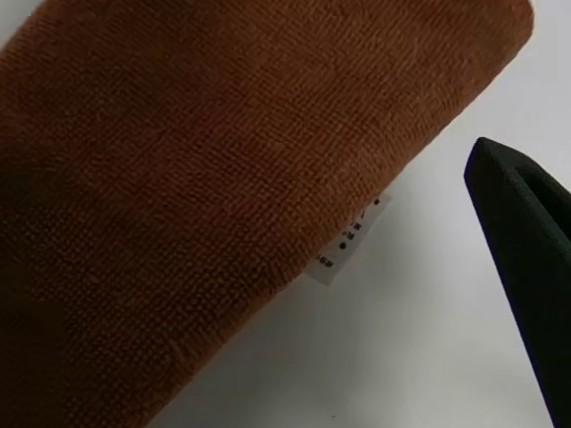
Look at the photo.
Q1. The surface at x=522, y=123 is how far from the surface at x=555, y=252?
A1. The actual distance between the surface at x=555, y=252 and the surface at x=522, y=123 is close to 123 millimeters.

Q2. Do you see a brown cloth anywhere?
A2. yes

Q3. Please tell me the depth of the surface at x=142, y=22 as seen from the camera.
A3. The surface at x=142, y=22 is at a depth of 137 millimeters.

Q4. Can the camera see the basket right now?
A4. no

